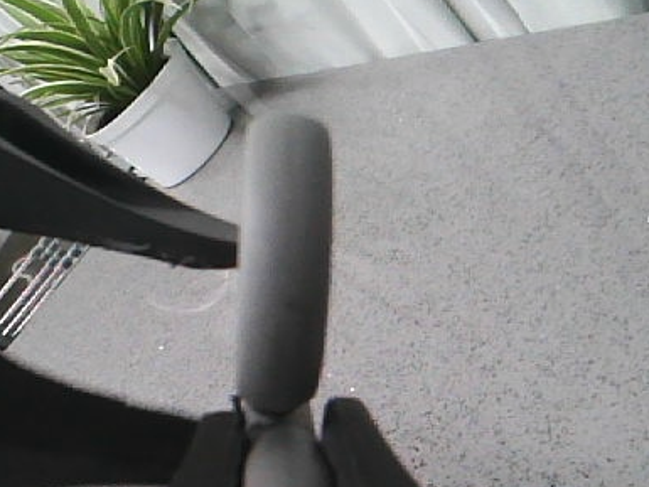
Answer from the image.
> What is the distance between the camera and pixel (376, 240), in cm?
Depth: 70.3 centimetres.
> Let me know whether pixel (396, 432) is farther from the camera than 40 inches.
No
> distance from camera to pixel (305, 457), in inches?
Its depth is about 3.8 inches.
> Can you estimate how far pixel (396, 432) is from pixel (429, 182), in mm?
roughly 255 millimetres
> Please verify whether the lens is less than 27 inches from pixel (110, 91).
No
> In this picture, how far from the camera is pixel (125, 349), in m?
It's about 0.894 metres away.
